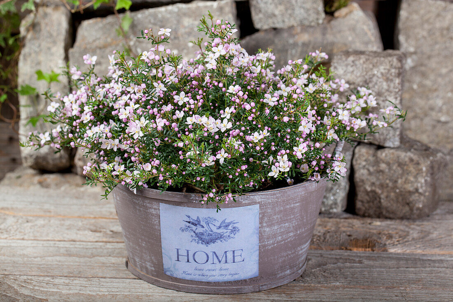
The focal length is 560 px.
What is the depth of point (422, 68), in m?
1.006
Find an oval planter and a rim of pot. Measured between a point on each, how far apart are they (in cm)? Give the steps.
Oval planter: pixel (218, 237), depth: about 68.4 cm
Rim of pot: pixel (198, 196), depth: about 66.2 cm
Offset in the image plane: about 5.7 cm
Depth offset = 68.4 - 66.2 = 2.2 cm
Distance = sqrt(offset in the image plane^2 + depth offset^2) = sqrt(5.7^2 + 2.2^2) = 6.1 cm
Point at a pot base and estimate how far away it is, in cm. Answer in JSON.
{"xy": [214, 288], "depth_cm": 70.6}
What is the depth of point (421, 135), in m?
1.042
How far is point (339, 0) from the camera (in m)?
0.993
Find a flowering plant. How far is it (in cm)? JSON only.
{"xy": [211, 117], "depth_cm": 62.1}
